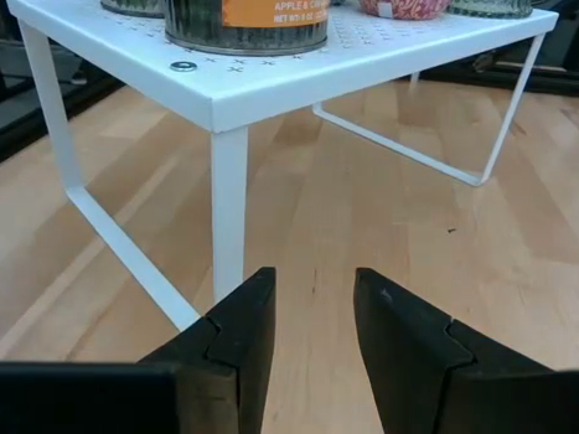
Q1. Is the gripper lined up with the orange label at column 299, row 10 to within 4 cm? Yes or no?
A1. No.

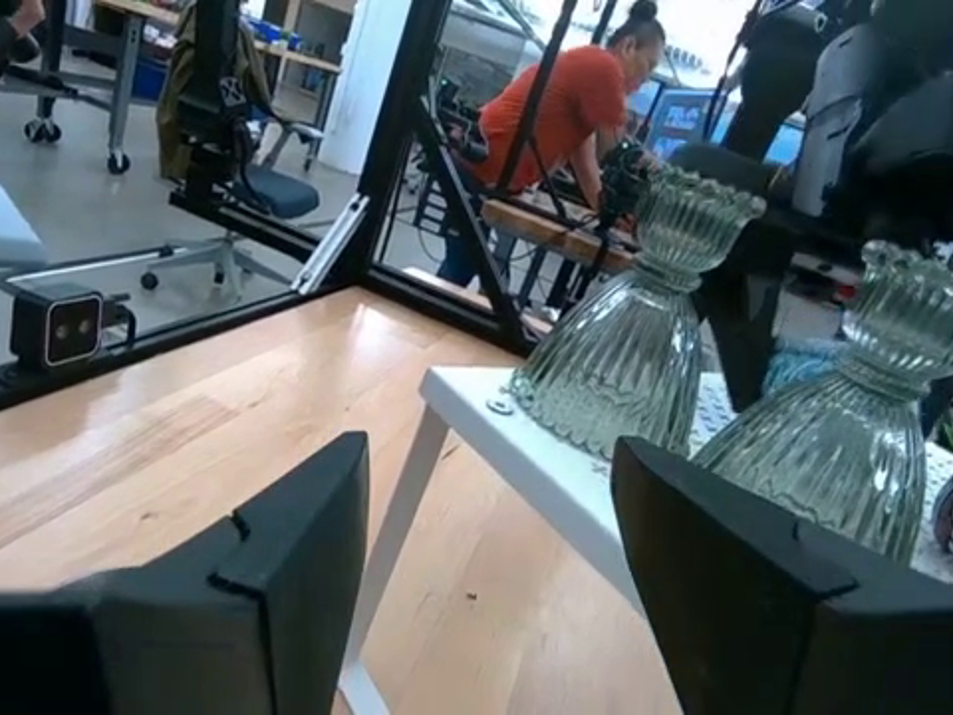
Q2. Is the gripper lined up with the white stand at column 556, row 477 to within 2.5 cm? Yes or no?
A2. No.

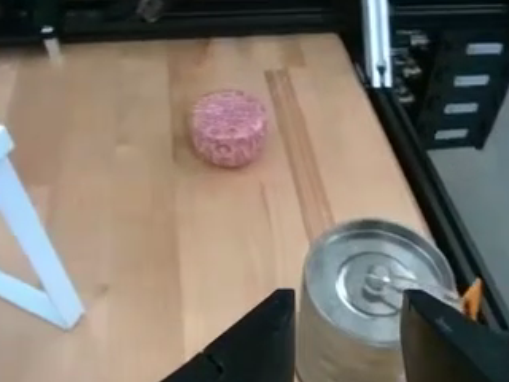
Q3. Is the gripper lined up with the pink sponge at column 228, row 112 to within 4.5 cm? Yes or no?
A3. No.

